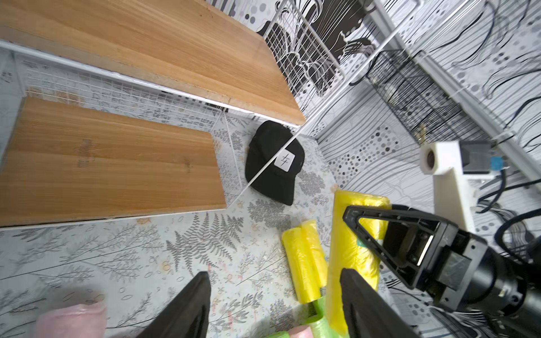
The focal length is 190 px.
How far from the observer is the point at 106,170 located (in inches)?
11.79

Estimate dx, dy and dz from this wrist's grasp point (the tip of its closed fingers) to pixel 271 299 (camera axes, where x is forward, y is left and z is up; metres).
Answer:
(0.271, 0.005, -0.184)

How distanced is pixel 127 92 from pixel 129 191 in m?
0.228

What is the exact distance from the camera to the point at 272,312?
0.355 m

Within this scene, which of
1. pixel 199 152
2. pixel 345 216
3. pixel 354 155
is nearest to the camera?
pixel 345 216

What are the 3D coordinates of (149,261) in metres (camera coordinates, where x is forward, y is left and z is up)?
(0.285, 0.187, -0.128)

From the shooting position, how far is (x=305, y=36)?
0.516 metres

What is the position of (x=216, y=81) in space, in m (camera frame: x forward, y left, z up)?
(0.183, 0.055, 0.080)

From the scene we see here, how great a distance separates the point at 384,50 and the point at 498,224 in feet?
1.883

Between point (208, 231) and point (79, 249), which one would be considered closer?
point (79, 249)

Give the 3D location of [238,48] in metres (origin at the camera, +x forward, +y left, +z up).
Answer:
(0.247, 0.047, 0.148)

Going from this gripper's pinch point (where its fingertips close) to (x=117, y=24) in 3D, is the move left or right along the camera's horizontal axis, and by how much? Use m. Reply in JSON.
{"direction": "left", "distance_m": 0.121}

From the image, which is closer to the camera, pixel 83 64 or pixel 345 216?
pixel 83 64

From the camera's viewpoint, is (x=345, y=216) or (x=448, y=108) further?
(x=448, y=108)

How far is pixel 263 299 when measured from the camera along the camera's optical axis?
35.8cm

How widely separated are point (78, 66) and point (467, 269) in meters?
0.311

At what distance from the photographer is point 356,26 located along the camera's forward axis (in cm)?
53.6

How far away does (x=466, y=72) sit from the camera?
54.4 cm

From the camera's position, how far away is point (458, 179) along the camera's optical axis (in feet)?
0.597

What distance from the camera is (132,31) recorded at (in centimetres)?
15.3

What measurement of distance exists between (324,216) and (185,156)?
17.02 inches

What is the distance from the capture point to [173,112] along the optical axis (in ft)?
1.481

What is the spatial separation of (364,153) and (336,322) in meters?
0.666

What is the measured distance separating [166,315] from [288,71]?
624mm

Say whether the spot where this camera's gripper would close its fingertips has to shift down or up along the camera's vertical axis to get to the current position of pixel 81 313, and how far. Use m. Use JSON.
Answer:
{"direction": "down", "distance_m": 0.087}

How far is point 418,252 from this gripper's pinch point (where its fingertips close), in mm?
148

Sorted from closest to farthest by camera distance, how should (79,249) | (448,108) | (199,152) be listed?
(79,249) → (199,152) → (448,108)
